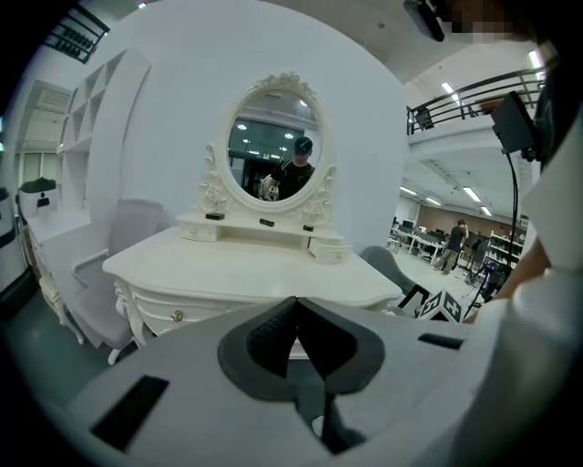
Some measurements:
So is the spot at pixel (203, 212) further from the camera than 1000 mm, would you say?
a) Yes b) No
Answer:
b
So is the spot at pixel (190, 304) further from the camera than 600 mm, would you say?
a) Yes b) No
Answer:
b
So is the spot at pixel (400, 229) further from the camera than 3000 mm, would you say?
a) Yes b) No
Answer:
a
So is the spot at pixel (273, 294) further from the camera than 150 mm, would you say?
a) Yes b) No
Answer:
a
